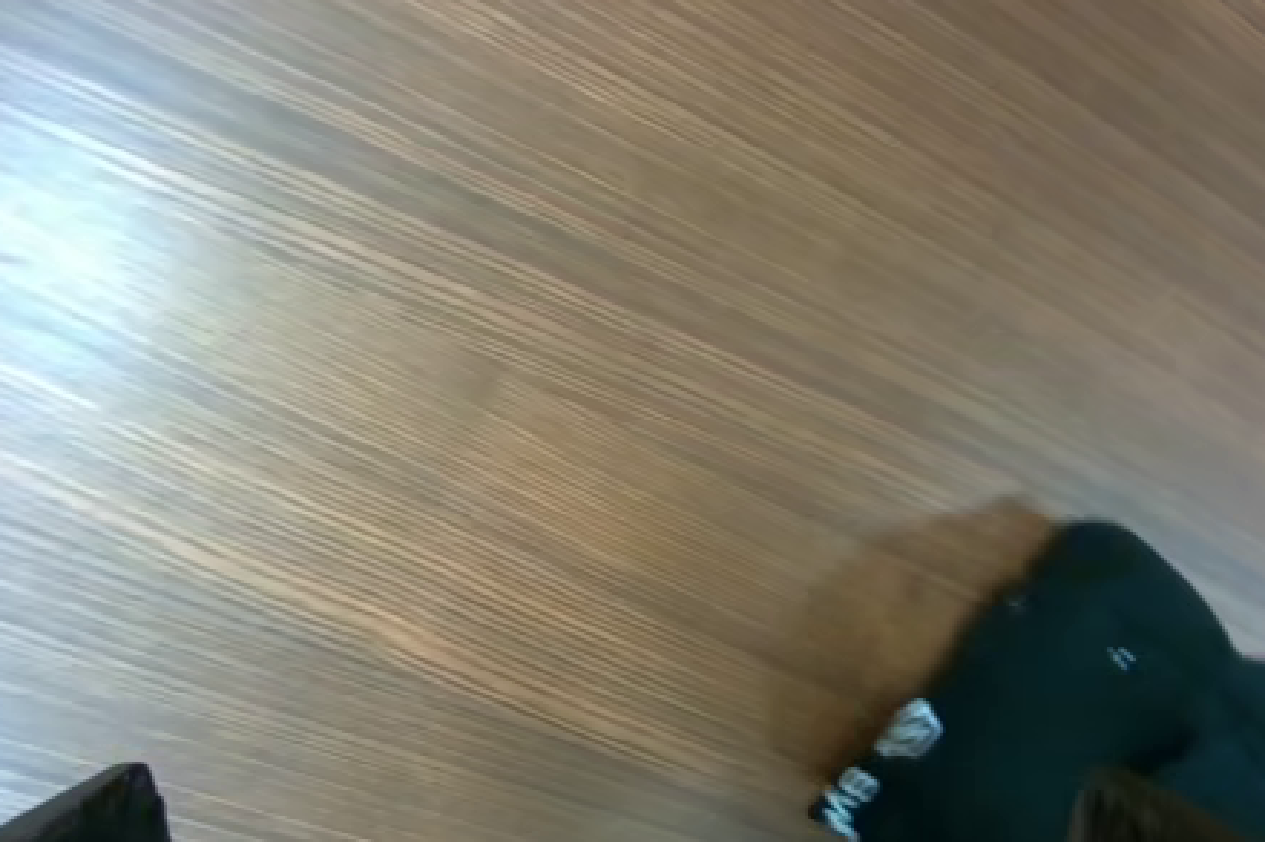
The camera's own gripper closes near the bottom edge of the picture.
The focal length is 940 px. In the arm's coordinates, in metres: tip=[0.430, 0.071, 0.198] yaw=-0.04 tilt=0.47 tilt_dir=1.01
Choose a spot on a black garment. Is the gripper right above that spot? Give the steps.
Black garment: pixel (1099, 679)
Where the gripper would land: (462, 553)
Error right in the picture ≈ 0.200 m
Error up in the picture ≈ -0.040 m
Picture right, in the arm's axes = (cos(yaw), sin(yaw)) = (cos(-0.04), sin(-0.04)) = (0.999, -0.040)
Picture up, in the arm's axes = (-sin(yaw), cos(yaw)) = (0.040, 0.999)
Move = error right × picture right + error up × picture up = 0.200 × (0.999, -0.040) + (-0.040) × (0.040, 0.999) = (0.198, -0.048) m
Target = tip + move = (0.430, 0.071) + (0.198, -0.048) = (0.628, 0.023) m
Distance to move = √(0.198² + (-0.048)²) = 0.204 m
Lined up (within 0.02 m)? 0.204 ≥ 0.02, so no
